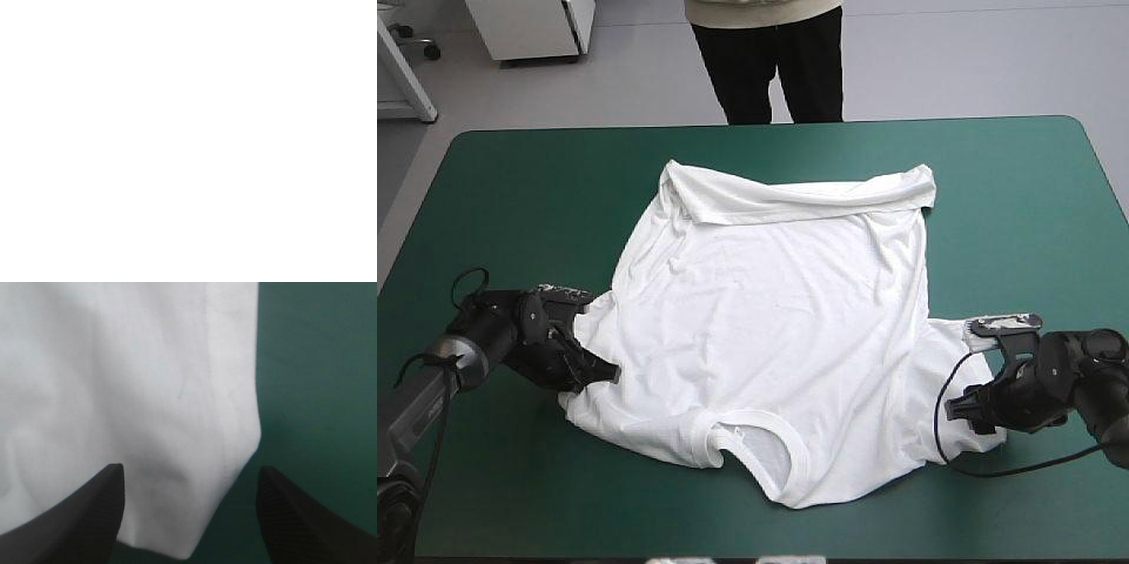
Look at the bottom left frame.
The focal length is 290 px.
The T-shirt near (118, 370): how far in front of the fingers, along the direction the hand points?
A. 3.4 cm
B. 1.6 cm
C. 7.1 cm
A.
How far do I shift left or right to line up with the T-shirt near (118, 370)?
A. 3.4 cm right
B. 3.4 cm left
B.
